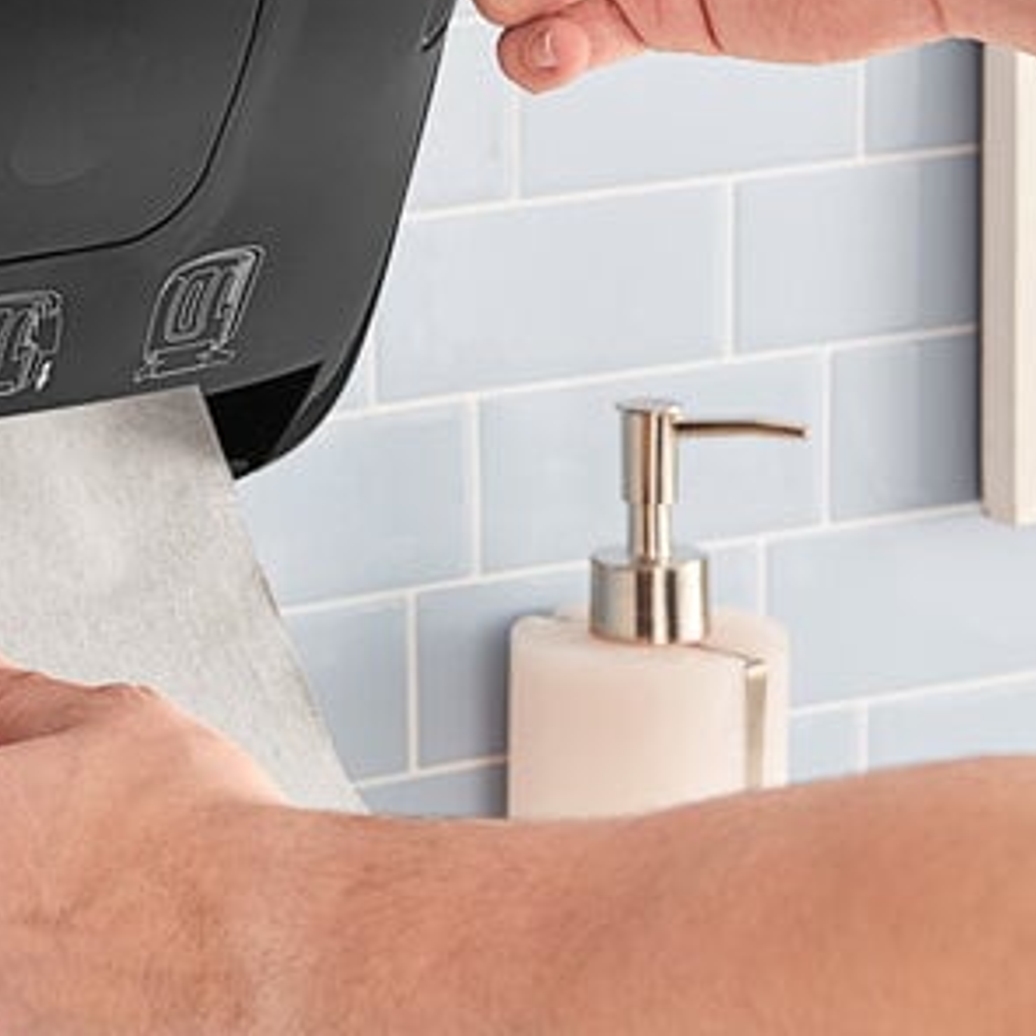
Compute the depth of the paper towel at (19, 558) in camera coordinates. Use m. 1.851 m
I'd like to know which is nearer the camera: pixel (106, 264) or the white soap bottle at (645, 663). pixel (106, 264)
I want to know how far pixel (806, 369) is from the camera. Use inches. 85.7 in
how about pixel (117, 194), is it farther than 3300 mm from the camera no
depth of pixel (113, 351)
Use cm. 181.3 cm
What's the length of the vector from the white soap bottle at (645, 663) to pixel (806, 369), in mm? 156 mm
